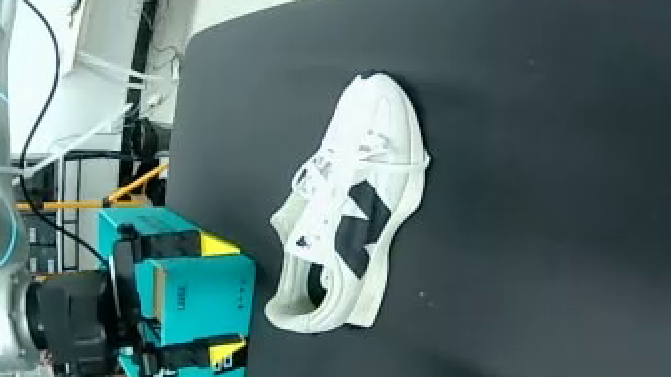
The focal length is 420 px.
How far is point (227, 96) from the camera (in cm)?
70.5
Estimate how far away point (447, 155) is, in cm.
39.2
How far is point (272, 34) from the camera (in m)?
0.595
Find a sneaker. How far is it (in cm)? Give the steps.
Pixel: (362, 185)
Opposite edges: (299, 331), (395, 83)
Size in the image = sqrt((395 - 299)**2 + (331 - 83)**2) = 266 px
True size ~ 27.6 cm
Depth = focal length * true size / size in the image = 420 * 27.6 / 266 = 43.6 cm
